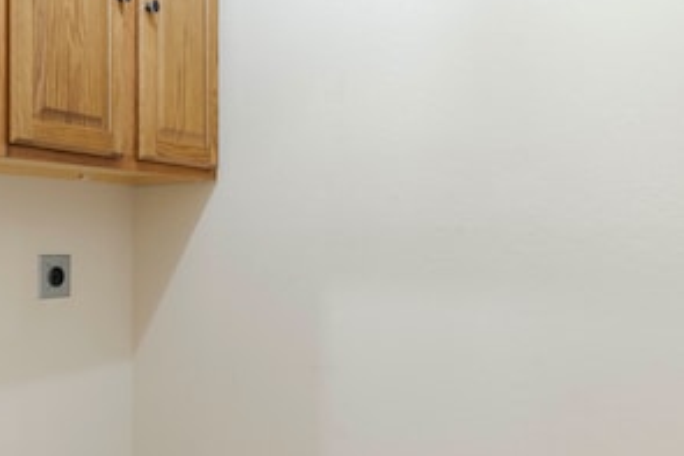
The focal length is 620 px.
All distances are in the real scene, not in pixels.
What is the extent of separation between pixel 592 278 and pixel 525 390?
0.91ft

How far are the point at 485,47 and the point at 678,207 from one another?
0.52m

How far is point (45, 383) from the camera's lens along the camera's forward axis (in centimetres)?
162

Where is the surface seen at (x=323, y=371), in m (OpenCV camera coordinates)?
(-0.06, 0.38, 1.62)

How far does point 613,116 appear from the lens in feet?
4.42

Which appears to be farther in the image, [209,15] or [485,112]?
[209,15]

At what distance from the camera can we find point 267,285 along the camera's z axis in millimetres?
1695

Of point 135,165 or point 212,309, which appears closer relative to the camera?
point 135,165

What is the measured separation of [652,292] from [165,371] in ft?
4.29

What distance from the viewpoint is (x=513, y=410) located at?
55.6 inches

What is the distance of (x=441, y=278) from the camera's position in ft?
4.89

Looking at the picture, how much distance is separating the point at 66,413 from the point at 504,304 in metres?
1.22

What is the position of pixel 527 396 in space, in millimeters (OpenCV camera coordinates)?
(391, 370, 1402)

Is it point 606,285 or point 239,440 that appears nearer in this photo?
point 606,285

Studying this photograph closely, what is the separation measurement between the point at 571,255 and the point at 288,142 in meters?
0.75

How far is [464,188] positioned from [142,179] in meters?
0.88

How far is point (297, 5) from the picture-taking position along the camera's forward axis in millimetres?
1669

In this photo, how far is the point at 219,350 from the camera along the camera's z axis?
1.76 meters

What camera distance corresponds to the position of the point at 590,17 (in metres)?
1.37

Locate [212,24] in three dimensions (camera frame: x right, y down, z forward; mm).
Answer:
(-375, -572, 1745)

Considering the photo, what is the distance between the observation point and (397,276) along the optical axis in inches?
60.5
